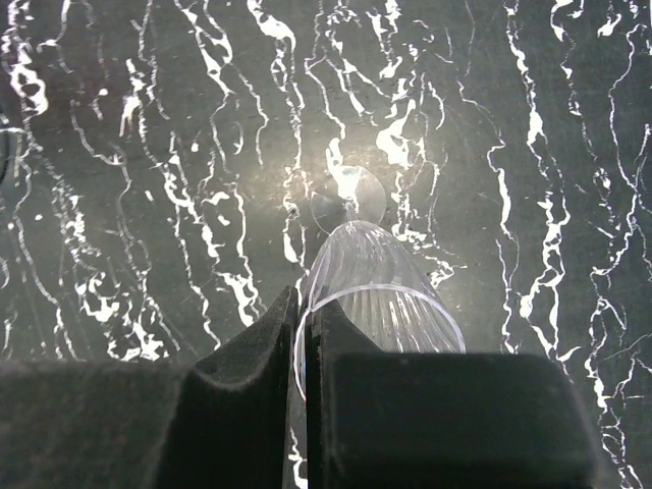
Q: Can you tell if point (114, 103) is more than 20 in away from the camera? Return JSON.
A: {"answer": false}
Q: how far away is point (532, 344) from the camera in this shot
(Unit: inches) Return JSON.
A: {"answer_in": 14.8}
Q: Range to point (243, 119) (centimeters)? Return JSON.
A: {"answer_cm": 34.6}
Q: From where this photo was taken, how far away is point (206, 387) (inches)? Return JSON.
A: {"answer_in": 1.6}
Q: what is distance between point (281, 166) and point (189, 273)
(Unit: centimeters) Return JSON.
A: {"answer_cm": 12.7}
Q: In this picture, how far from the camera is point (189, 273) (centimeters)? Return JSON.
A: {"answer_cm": 36.3}
